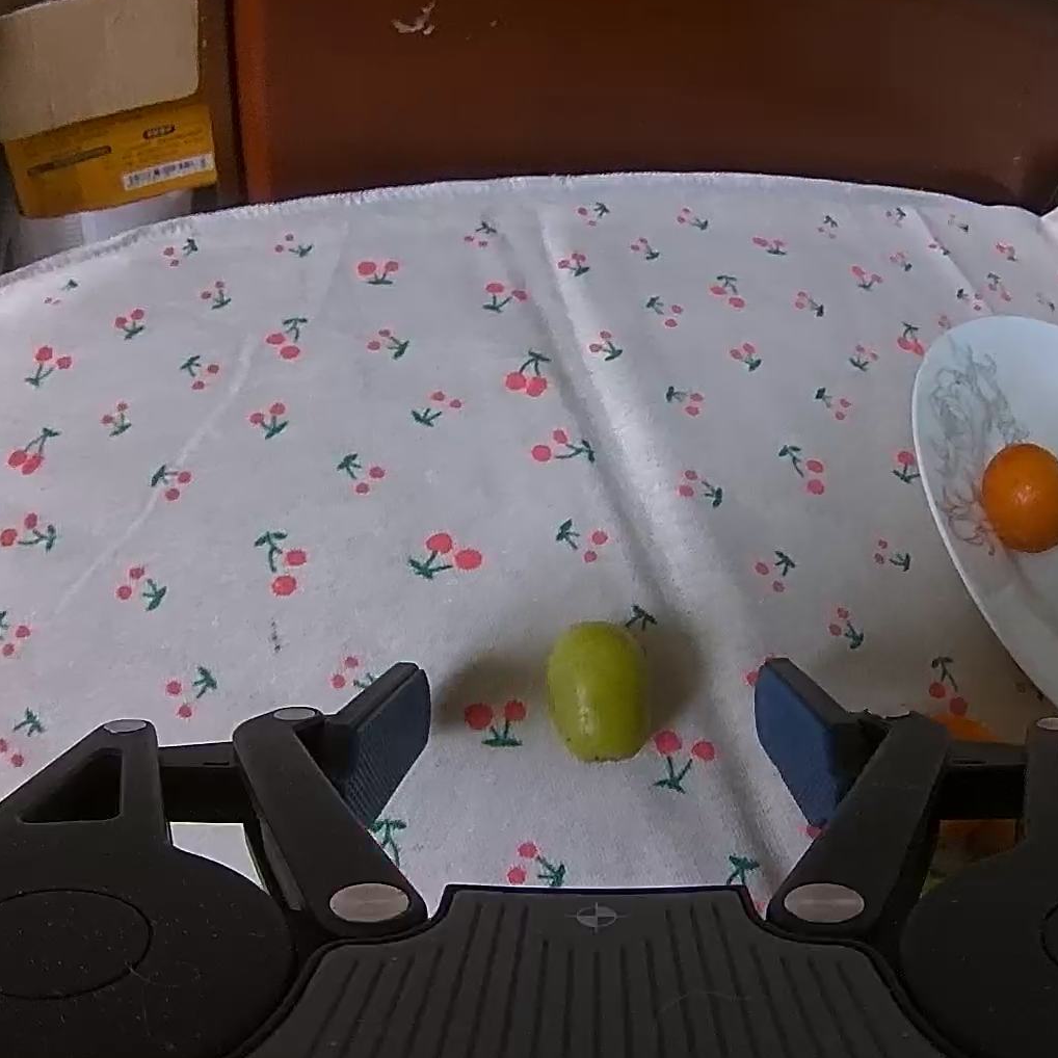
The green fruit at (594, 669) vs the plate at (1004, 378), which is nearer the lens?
The green fruit
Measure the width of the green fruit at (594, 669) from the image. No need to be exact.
About 0.02 m
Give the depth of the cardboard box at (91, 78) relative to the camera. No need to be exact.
About 0.29 m
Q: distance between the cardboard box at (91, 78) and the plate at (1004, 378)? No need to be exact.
About 0.45 m
